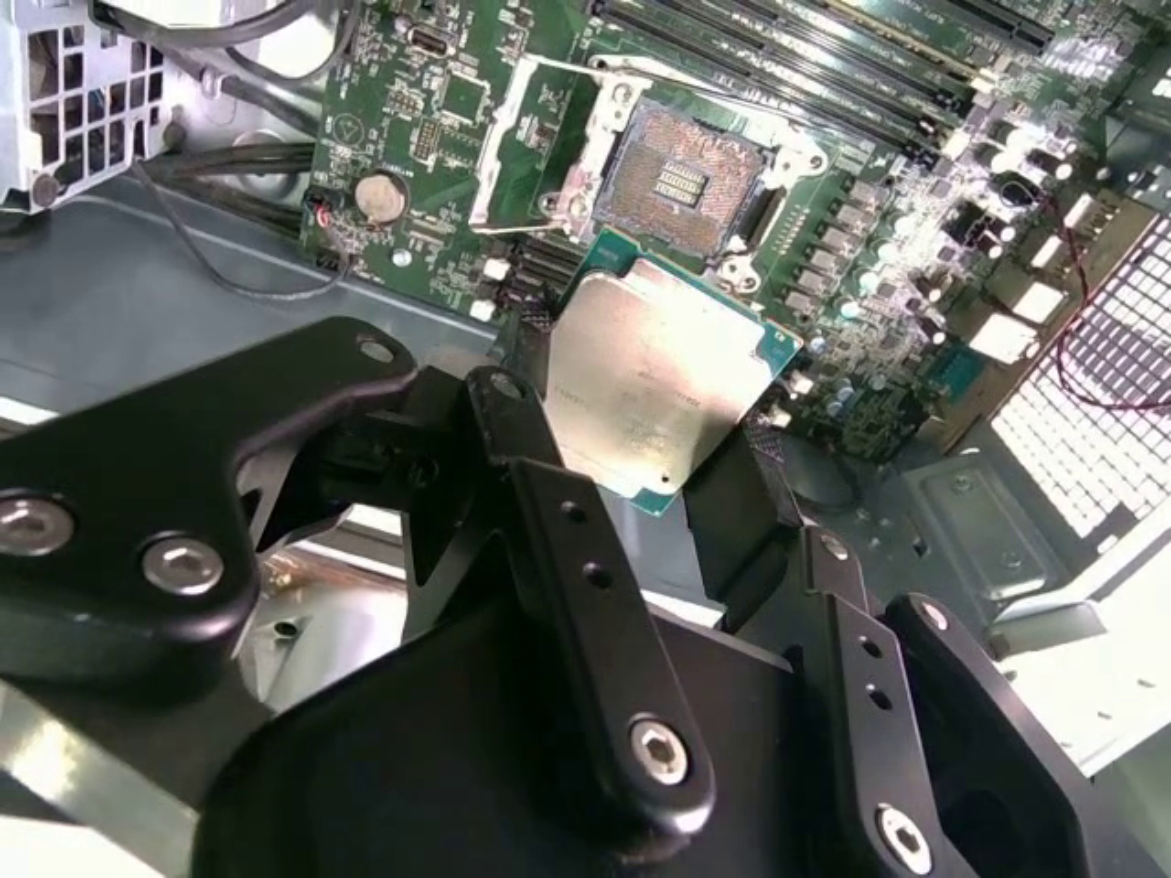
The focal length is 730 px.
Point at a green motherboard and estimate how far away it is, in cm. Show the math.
Pixel: (851, 163)
Edges: (304, 230), (1052, 230)
Size in the image = 1052 - 304 = 748 px
Real size ≈ 31.5 cm
Distance = focal length * real size / size in the image = 730 * 31.5 / 748 = 30.7 cm
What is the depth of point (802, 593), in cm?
10.9
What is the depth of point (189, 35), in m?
0.203
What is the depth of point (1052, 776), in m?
0.087
